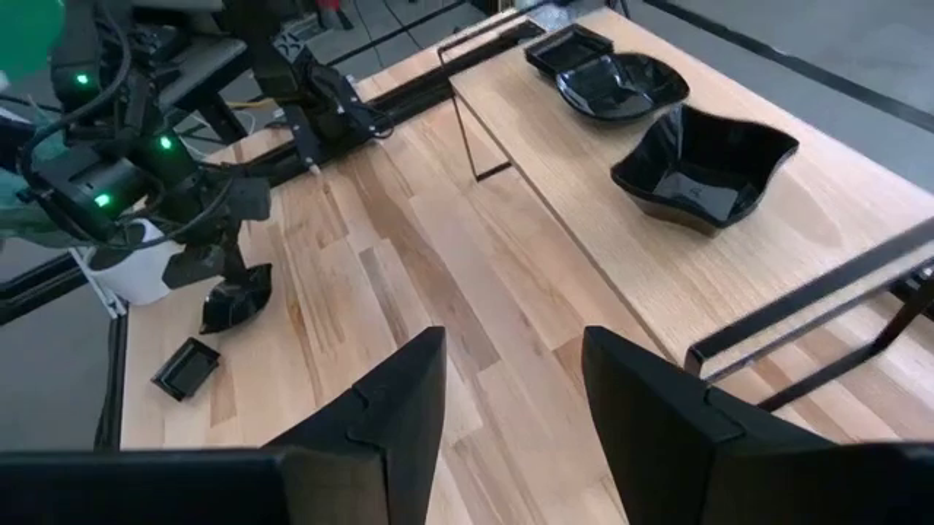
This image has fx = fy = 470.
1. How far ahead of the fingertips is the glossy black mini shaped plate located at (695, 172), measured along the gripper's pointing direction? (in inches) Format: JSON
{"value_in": 9.6}
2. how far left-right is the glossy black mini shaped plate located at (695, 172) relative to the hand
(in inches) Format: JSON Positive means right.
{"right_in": 5.8}
